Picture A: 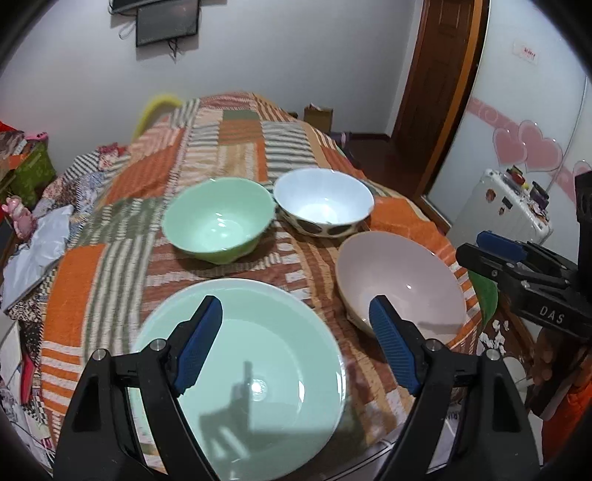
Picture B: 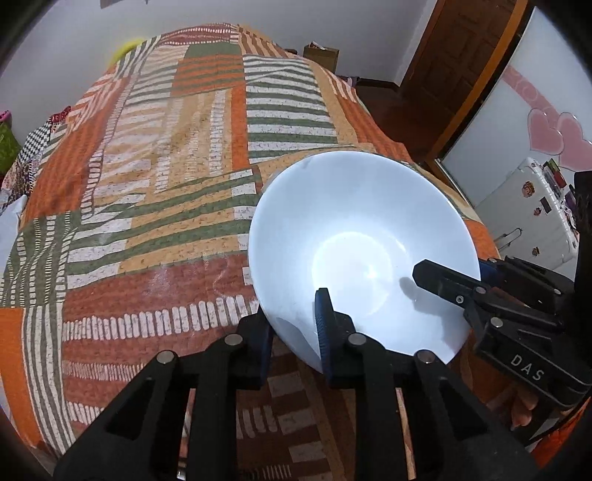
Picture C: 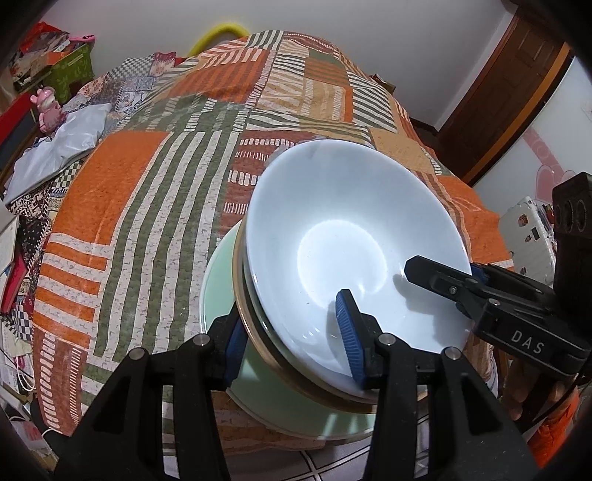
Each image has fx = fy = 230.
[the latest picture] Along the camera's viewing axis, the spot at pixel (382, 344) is 3 inches out.
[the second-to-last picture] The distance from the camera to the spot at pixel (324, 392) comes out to 4 inches.
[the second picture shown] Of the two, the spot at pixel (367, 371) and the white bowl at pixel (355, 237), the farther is the white bowl at pixel (355, 237).
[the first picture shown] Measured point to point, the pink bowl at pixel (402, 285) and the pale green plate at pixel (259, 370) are 8 inches apart.
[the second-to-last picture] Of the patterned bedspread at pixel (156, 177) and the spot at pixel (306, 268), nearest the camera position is the spot at pixel (306, 268).
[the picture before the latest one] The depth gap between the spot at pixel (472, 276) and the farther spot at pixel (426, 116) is 56 inches.
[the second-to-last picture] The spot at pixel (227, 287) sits 5 inches from the camera.
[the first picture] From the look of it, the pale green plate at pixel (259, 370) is 7 inches from the camera.
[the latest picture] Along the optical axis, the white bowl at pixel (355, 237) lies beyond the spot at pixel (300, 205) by 1 inch.
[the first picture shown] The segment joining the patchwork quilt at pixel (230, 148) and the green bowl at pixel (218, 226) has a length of 11 inches.
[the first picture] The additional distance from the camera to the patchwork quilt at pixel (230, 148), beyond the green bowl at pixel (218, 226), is 7 inches.
